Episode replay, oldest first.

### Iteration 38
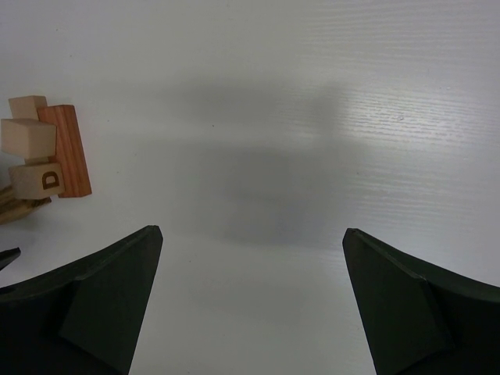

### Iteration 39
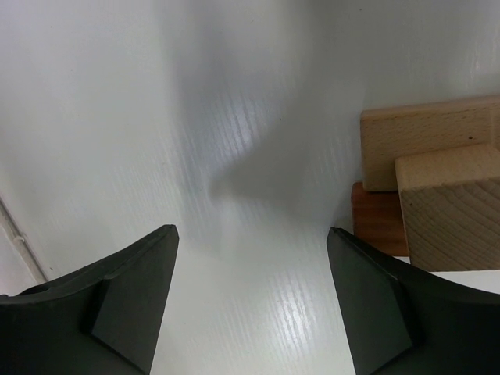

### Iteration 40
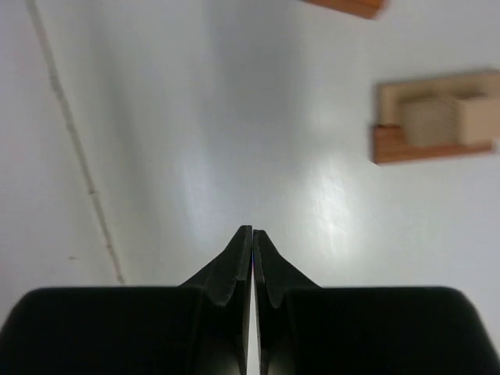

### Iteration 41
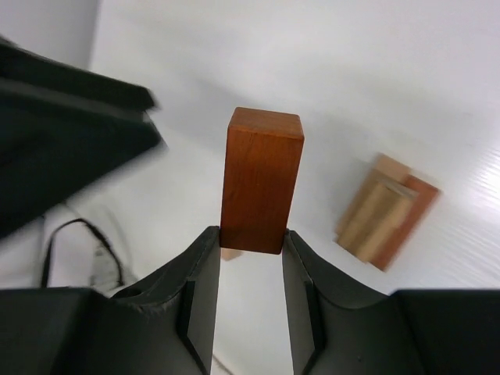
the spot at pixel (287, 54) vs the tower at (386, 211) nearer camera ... tower at (386, 211)
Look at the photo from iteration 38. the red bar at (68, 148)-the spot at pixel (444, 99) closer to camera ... spot at pixel (444, 99)
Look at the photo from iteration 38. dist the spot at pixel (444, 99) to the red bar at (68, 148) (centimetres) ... 32.7
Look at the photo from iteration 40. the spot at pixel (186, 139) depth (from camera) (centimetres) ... 27.2
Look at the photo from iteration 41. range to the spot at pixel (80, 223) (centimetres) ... 62.9
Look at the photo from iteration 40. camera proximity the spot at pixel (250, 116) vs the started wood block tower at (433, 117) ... started wood block tower at (433, 117)
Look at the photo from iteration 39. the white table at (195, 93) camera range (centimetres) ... 14.4
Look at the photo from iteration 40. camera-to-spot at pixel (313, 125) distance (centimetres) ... 25.6
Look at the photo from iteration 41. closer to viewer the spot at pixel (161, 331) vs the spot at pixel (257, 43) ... spot at pixel (161, 331)
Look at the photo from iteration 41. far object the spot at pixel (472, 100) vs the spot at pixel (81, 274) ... spot at pixel (81, 274)
